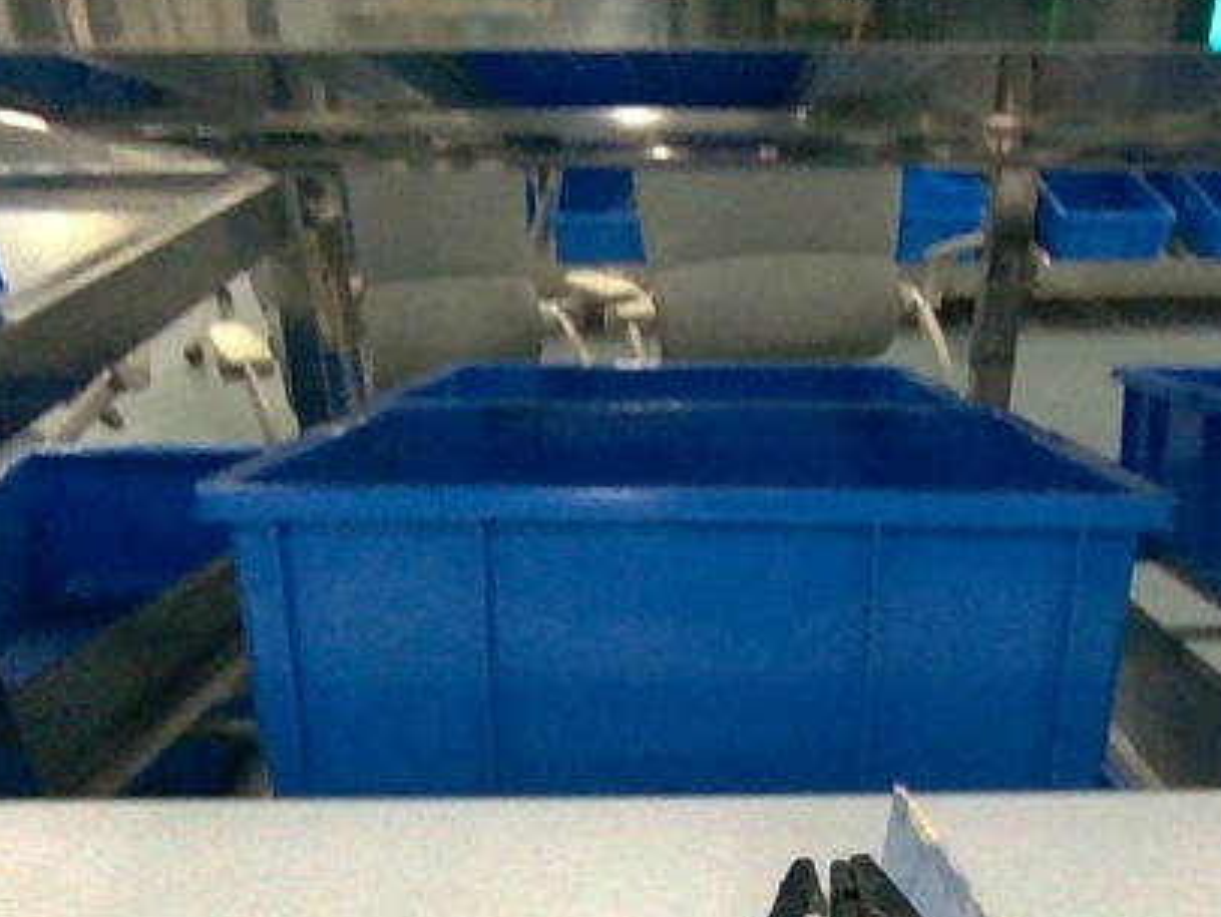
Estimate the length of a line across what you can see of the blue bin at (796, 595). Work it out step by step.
Physical size ≈ 43.2 cm
Edges: (246, 602), (1127, 592)
Size in pixels = sqrt((1127 - 246)^2 + (602 - 592)^2) = 881 px
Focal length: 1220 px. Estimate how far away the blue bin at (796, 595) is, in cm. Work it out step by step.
Depth = focal length * physical size / size in pixels = 1220 * 43.2 / 881 = 59.8 cm
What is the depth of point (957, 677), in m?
0.609
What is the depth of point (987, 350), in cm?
121.5
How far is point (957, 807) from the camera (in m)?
0.544
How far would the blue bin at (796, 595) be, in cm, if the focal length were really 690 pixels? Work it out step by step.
Depth = focal length * physical size / size in pixels = 690 * 43.2 / 881 = 33.8 cm
